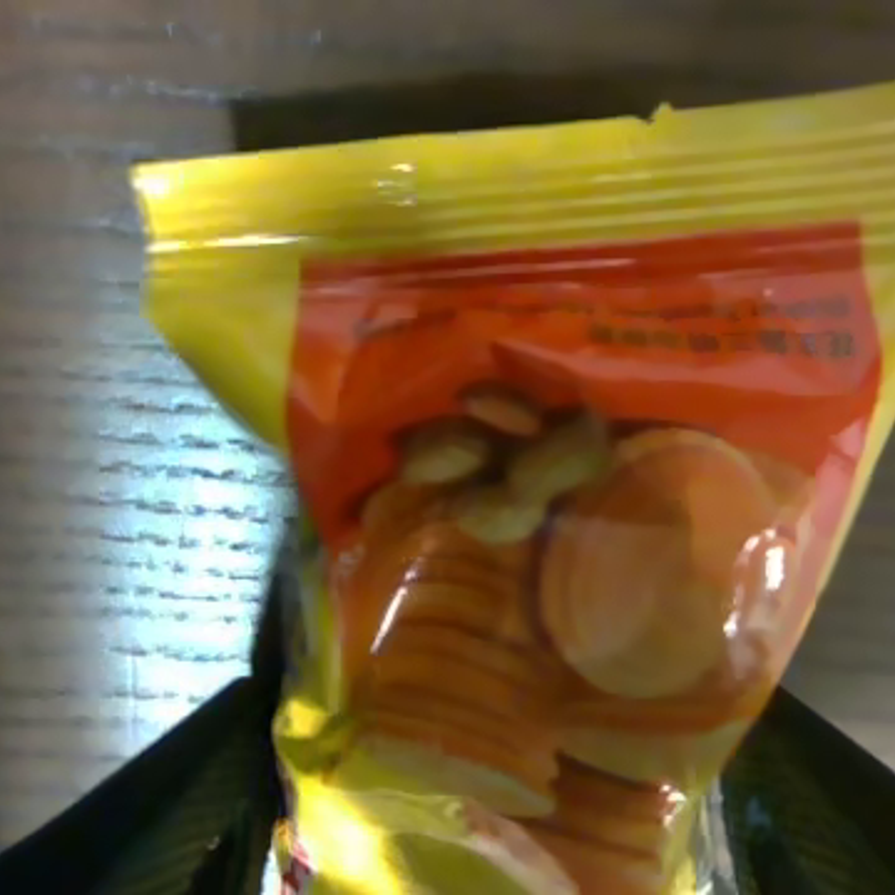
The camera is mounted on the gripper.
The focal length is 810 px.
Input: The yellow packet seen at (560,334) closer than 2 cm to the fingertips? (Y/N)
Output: N
